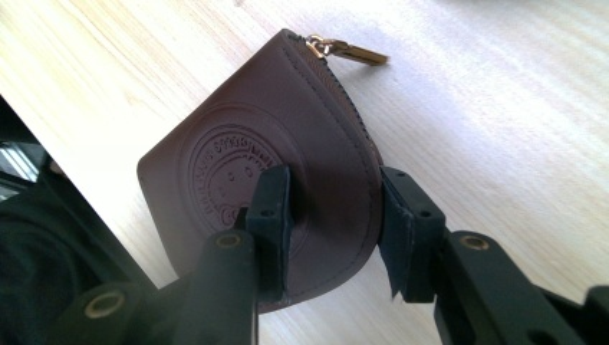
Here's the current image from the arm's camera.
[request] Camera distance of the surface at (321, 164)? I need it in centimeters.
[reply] approx. 11.2 centimeters
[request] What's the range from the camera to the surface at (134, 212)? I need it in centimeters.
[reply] approx. 18.1 centimeters
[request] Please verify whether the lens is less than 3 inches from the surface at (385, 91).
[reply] no
